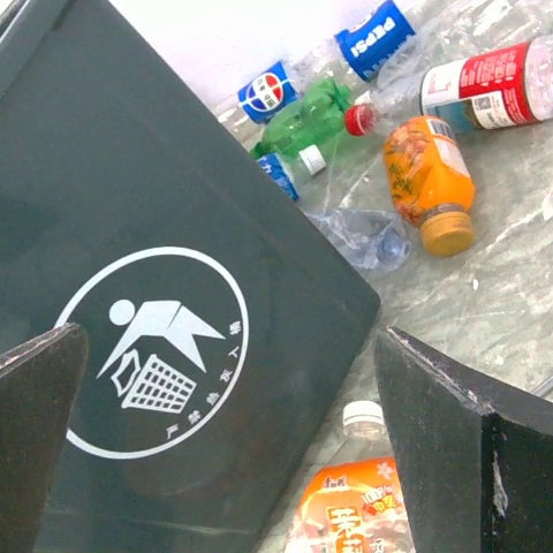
In the image, the sideways direction away from the orange bottle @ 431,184 for the gripper is left.
In this shot, the vertical image direction of the white cap @ 363,411 with respect to the orange bottle is down.
For the white cap @ 363,411 to end up where the orange label @ 349,519 is, the camera-frame move is 0.022 m to the left, 0.054 m down and 0.057 m back.
